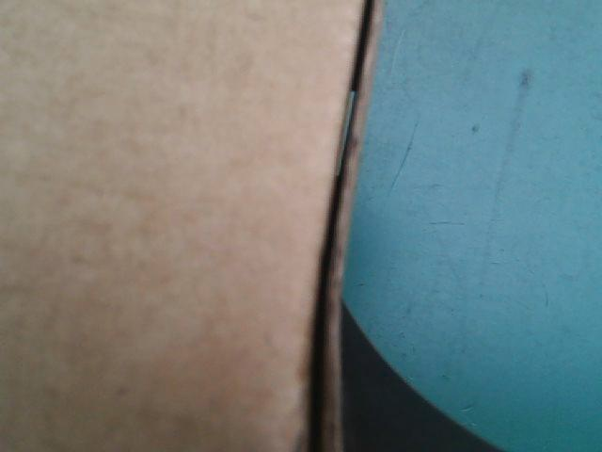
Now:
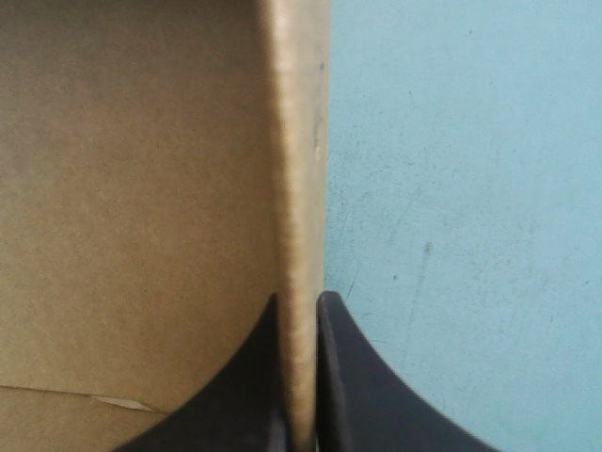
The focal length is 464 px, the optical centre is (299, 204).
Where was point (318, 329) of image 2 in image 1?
on the gripper
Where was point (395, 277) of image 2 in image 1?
[474, 129]
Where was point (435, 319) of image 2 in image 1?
[535, 185]
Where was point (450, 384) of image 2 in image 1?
[556, 272]
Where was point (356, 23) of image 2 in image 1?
out of view
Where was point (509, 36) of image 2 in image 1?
out of view
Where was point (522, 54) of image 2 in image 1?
out of view
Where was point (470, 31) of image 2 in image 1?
out of view
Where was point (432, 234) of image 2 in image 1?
[532, 55]
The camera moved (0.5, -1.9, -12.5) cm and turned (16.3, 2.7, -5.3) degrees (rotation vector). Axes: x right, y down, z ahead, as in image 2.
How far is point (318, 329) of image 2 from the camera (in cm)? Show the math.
Match in image 1: it moves with the camera, so can't triangulate
Depth ~ 9.9 cm
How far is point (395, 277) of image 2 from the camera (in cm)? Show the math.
Match in image 1: (474, 129)
Lens distortion: small
With the camera's turn undone = (474, 129) rotated by (-16.3, -2.7, 5.3) degrees = (449, 277)
Shift in x = 449 - 395 = 54 px
Pixels from centre = 449 - 299 = 150 px
Depth = (focal length * move right - pixels from centre * move ahead) / shift = (464 * 0.5 - 150 * (-12.5)) / 54 = (232 - (-1875)) / 54 = 2107 / 54 = 39.0 cm
